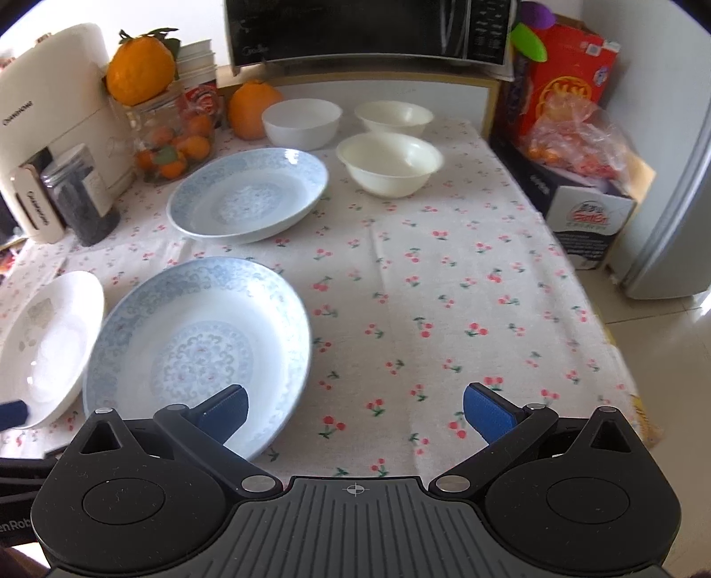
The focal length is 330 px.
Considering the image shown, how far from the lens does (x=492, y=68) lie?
473 mm

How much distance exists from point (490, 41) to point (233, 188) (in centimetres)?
47.3

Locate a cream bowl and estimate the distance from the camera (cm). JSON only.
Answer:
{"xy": [393, 115], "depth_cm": 46.1}

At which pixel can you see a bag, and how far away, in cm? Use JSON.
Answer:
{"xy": [573, 133], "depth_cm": 51.9}

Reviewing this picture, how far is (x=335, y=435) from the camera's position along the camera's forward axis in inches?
7.80

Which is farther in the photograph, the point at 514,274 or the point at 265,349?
the point at 514,274

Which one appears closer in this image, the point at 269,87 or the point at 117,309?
the point at 117,309

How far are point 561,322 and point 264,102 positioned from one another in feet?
1.574

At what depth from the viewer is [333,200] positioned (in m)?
0.356

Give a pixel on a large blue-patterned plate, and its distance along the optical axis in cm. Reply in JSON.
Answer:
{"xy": [195, 355], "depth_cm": 22.7}

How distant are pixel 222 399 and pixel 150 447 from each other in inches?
1.34

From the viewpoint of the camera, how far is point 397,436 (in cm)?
19.8

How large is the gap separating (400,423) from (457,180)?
1.027ft

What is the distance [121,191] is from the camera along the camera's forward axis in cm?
39.1

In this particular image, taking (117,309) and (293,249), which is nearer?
(117,309)

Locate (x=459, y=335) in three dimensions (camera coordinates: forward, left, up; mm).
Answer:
(246, -79, -22)

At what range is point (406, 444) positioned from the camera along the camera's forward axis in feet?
0.637

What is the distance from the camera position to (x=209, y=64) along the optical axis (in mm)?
390

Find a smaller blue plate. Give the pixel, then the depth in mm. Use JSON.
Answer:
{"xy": [248, 200], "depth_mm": 348}

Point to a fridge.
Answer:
[676, 200]

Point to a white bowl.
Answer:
[302,122]

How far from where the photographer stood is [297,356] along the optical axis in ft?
0.698

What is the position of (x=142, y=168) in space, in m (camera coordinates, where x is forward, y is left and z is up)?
(0.389, 0.319, 0.207)
